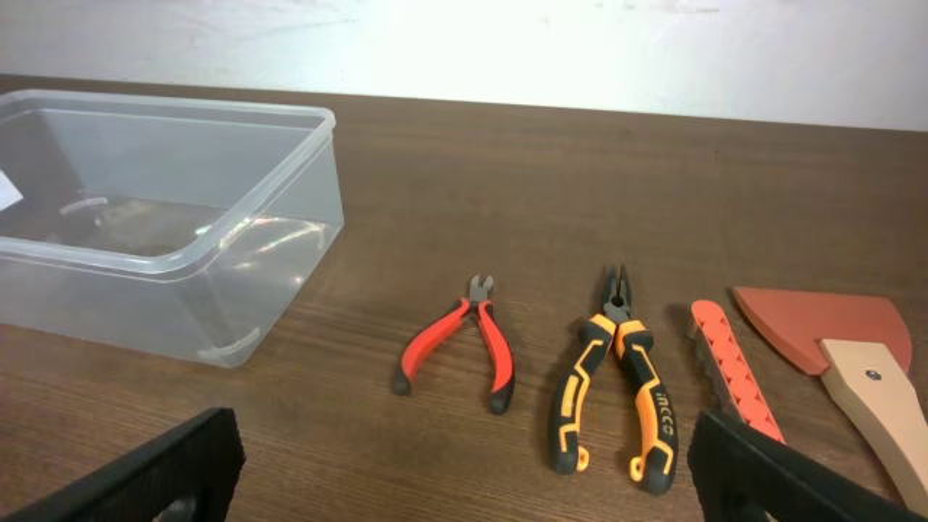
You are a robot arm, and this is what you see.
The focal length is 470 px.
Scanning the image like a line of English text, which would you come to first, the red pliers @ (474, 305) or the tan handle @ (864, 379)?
the red pliers

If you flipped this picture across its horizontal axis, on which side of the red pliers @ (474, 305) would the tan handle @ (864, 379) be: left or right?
right

